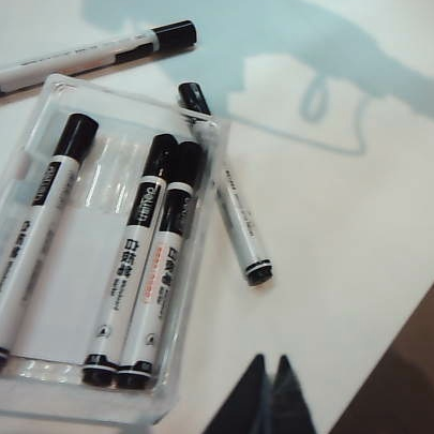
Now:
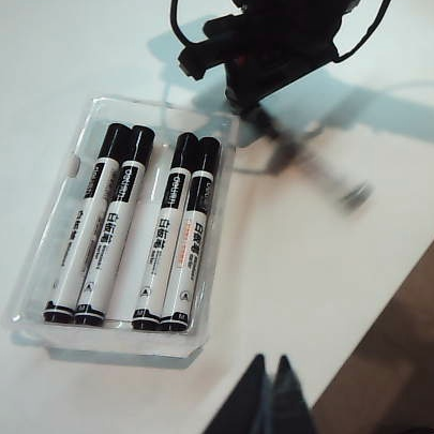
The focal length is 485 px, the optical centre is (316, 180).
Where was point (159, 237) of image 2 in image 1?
[124, 262]
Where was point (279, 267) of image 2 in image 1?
[262, 305]
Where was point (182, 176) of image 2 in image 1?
[157, 187]
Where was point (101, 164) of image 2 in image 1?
[56, 163]
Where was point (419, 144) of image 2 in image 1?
[420, 170]
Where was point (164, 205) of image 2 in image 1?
[132, 221]
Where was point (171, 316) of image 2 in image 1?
[133, 366]
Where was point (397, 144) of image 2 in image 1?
[397, 168]
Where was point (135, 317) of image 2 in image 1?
[87, 364]
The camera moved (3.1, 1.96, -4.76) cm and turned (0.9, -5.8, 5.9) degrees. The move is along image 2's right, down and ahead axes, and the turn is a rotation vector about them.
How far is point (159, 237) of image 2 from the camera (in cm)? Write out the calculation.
Match in image 1: (124, 262)
Lens distortion: small
Corrected for the turn = (124, 262) rotated by (-0.9, 5.8, -5.9) degrees = (188, 283)
Parallax in y = 283 - 237 = 46 px
Pixels from centre = 283 - 180 = 103 px
Depth = (focal length * move down - pixels from centre * move ahead) / parallax = (485 * 1.96 - 103 * (-4.76)) / 46 = (950.6 - (-490.28)) / 46 = 1440.88 / 46 = 31.3 cm
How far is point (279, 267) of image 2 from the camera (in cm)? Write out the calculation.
Match in image 1: (262, 305)
Lens distortion: small
Corrected for the turn = (262, 305) rotated by (-0.9, 5.8, -5.9) degrees = (325, 315)
Parallax in y = 315 - 267 = 48 px
Pixels from centre = 315 - 180 = 135 px
Depth = (focal length * move down - pixels from centre * move ahead) / parallax = (485 * 1.96 - 135 * (-4.76)) / 48 = (950.6 - (-642.6)) / 48 = 1593.2 / 48 = 33.2 cm
